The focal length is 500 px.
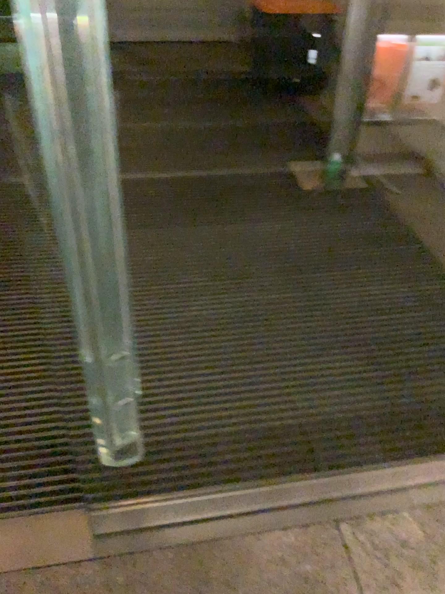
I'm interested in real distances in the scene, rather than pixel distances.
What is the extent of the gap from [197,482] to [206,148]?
246cm

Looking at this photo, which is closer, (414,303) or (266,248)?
(414,303)

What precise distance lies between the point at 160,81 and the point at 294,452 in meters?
4.05

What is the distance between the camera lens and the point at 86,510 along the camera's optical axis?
4.36 feet

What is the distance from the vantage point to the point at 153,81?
15.2 ft

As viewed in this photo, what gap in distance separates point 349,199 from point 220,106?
174cm

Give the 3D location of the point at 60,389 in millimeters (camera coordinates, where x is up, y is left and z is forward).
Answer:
(-331, 539, 1661)

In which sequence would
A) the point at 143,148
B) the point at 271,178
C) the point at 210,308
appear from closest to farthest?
the point at 210,308, the point at 271,178, the point at 143,148

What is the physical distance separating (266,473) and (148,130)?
2.82m

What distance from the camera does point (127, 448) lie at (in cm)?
105

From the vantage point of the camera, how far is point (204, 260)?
232 cm

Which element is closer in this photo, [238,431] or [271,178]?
[238,431]

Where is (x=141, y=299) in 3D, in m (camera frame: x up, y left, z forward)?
(-0.04, 0.33, 2.08)

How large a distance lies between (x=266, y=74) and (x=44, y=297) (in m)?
3.05

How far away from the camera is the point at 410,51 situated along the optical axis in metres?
3.46

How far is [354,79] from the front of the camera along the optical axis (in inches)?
104

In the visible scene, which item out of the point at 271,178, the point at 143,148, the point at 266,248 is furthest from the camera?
the point at 143,148

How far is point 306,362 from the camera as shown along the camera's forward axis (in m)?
1.83

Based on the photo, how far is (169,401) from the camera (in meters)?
1.67

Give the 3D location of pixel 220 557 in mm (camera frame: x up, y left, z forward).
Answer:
(-670, 4, 1253)

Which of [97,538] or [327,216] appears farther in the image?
[327,216]

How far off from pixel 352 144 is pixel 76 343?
199 cm

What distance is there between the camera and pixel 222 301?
6.82ft
